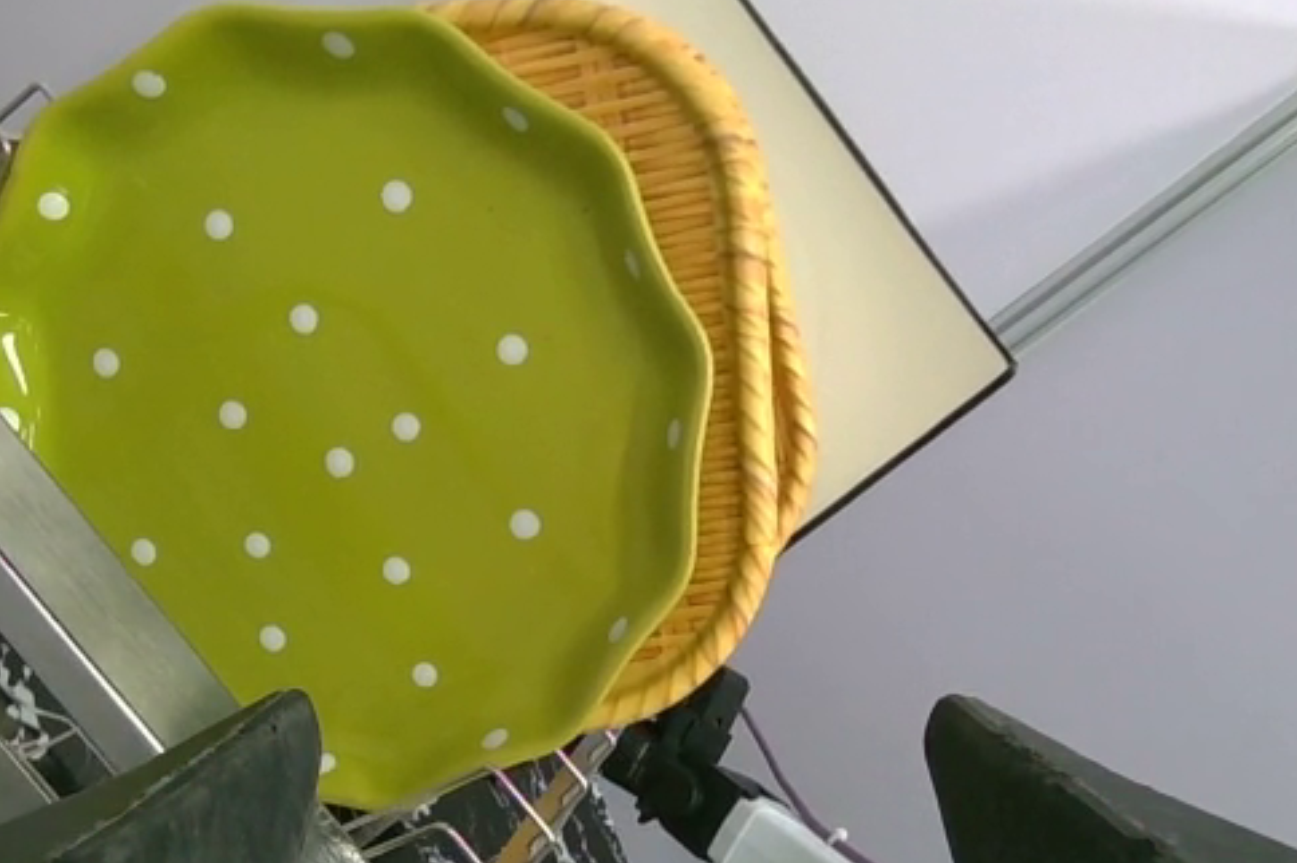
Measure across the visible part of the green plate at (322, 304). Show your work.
Actual span ≈ 18.4 cm
Edges: (128, 60), (621, 664)
Span in the image = sqrt((621 - 128)^2 + (664 - 60)^2) = 780 px
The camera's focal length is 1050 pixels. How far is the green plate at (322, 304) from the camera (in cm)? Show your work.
Depth = focal length * actual span / span in the image = 1050 * 18.4 / 780 = 24.8 cm
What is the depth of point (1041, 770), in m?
0.112
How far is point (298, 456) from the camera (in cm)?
27.1
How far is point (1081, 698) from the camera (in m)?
0.865
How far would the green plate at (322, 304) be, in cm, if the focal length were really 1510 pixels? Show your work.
Depth = focal length * actual span / span in the image = 1510 * 18.4 / 780 = 35.6 cm
